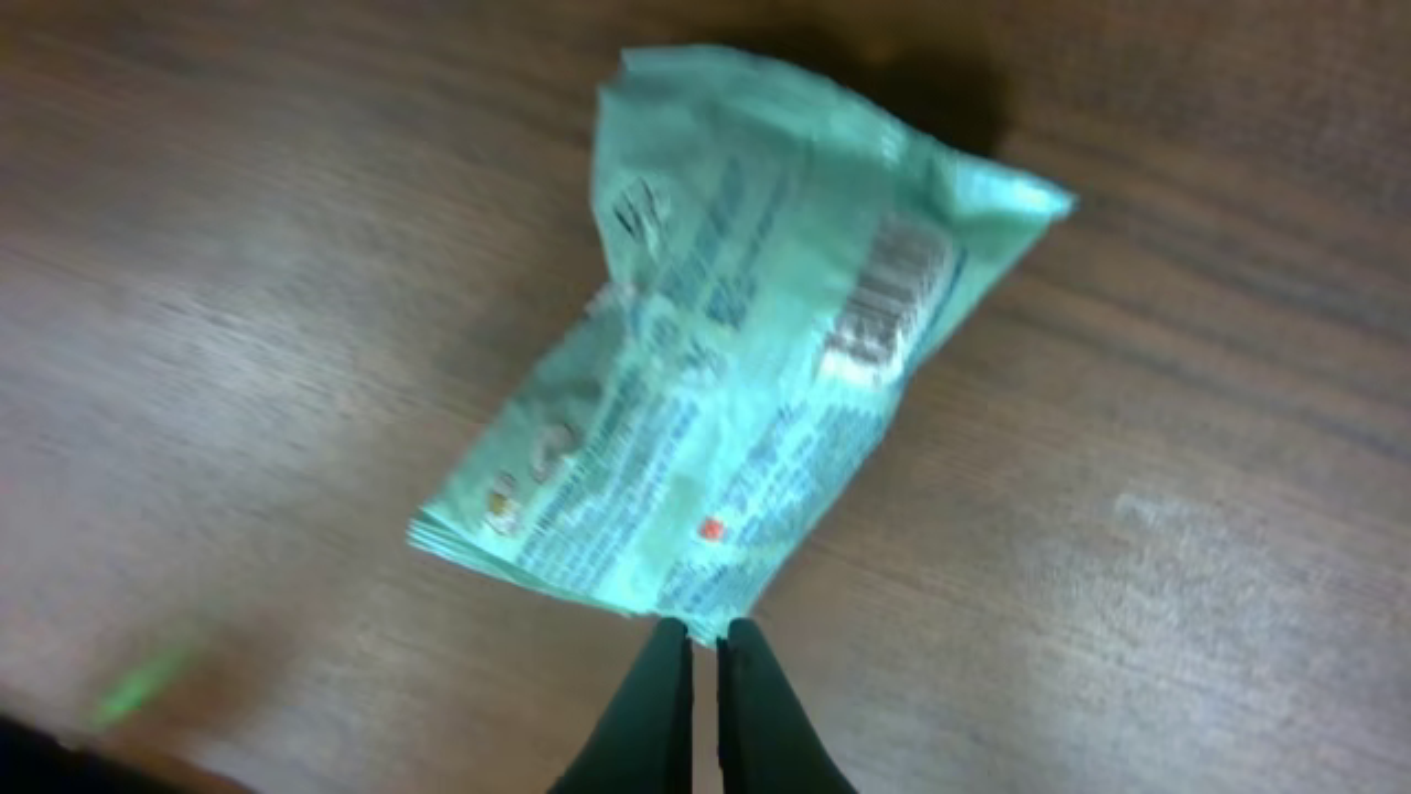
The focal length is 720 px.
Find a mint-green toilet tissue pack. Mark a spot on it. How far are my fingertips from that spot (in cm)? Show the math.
Where the fingertips would meet: pixel (697, 657), depth ≈ 9.5 cm
Mint-green toilet tissue pack: pixel (810, 232), depth ≈ 11.1 cm
Ahead = object depth − fingertip depth = 11.1 − 9.5 = 1.6 cm
Right of the fingertips ≈ 1.7 cm
Down from the fingertips ≈ -6.0 cm
Straight-line distance = √(ahead² + right² + down²) = √(1.6² + 1.7² + (-6.0)²) = 6.4 cm
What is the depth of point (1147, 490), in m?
0.147
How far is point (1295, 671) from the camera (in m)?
0.156
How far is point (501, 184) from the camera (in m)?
0.153
